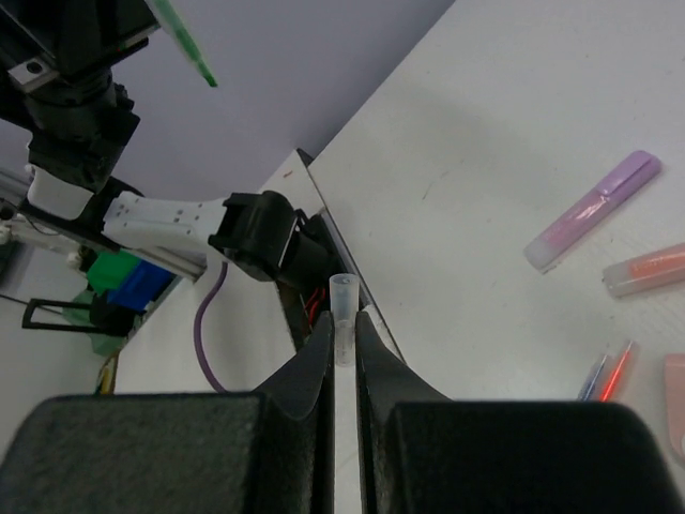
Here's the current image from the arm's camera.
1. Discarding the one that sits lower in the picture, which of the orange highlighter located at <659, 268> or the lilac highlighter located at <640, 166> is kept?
The lilac highlighter.
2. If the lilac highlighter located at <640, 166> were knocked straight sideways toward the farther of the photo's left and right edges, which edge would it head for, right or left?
Left.
